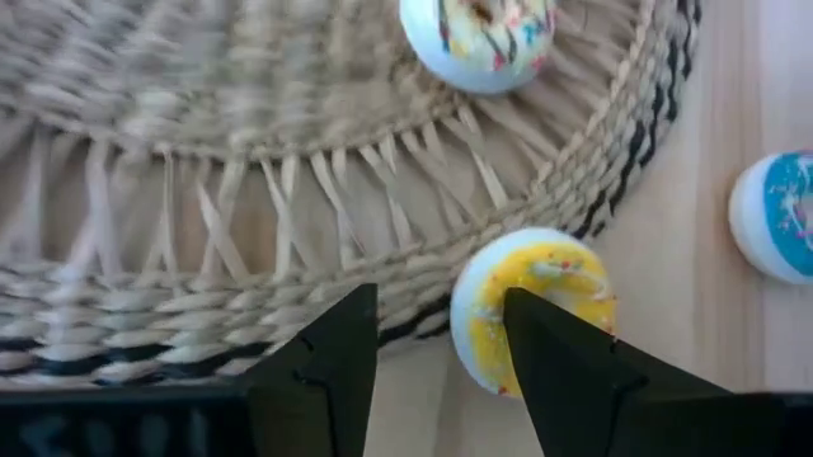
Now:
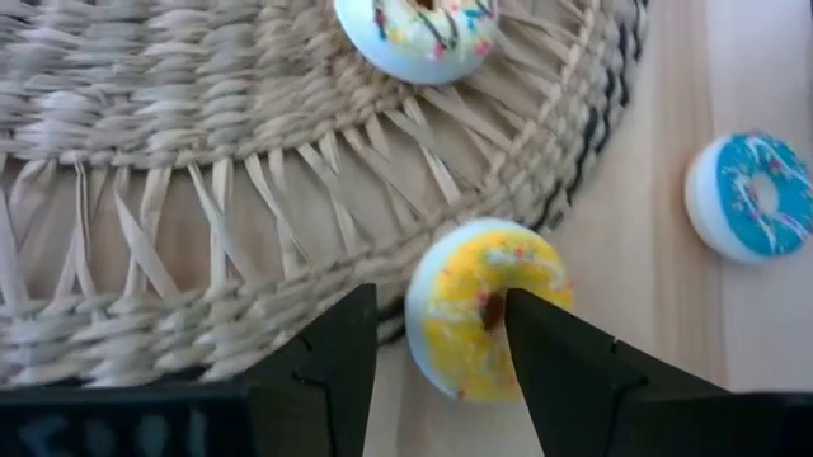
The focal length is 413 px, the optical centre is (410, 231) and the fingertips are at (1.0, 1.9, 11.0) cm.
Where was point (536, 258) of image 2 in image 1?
[582, 270]
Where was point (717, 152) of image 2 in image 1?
[764, 171]
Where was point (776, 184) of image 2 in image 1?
out of view
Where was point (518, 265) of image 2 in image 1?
[564, 277]
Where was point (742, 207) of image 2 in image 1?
[789, 227]
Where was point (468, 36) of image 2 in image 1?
[525, 50]
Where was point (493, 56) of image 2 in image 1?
[545, 69]
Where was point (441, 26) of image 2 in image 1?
[501, 39]
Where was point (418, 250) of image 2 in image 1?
[466, 251]
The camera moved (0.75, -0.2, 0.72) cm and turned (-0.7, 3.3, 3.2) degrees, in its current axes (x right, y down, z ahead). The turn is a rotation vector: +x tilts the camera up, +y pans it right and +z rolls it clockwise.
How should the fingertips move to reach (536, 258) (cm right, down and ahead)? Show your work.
Same point in image 1: (582, 270)
Lens distortion: small
With the camera's turn undone = (582, 270) rotated by (0.7, -3.3, -3.2) degrees = (556, 255)
Shift in x = 556 - 536 = 20 px
Pixels from centre = 556 - 410 = 146 px
Depth = (focal length * move right - pixels from centre * move ahead) / shift = (413 * 0.75 - 146 * 0.72) / 20 = (309.75 - 105.12) / 20 = 204.63 / 20 = 10.2 cm
Right of the camera = (x - centre x) * depth / focal length = (536 - 410) * 10.2 / 413 = 3.1 cm
Down from the camera = (y - centre y) * depth / focal length = (258 - 231) * 10.2 / 413 = 0.7 cm
Offset = (right, down, depth) - fingertips = (3.1, 0.7, 10.2) - (1.0, 1.9, 11.0) = (2.1, -1.2, -0.8) cm
Between the fingers? maybe
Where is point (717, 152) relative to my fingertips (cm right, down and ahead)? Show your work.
Same point in image 1: (764, 171)
Lens distortion: small
With the camera's turn undone = (764, 171) rotated by (0.7, -3.3, -3.2) degrees = (722, 150)
Shift in x = 722 - 717 = 5 px, too small to triangulate
Depth: about 14.6 cm
Right of the camera = (x - centre x) * depth / focal length = (717 - 410) * 14.6 / 413 = 10.9 cm
Down from the camera = (y - centre y) * depth / focal length = (152 - 231) * 14.6 / 413 = -2.8 cm
Offset = (right, down, depth) - fingertips = (10.9, -2.8, 14.6) - (1.0, 1.9, 11.0) = (9.9, -4.7, 3.6) cm
Between the fingers? no
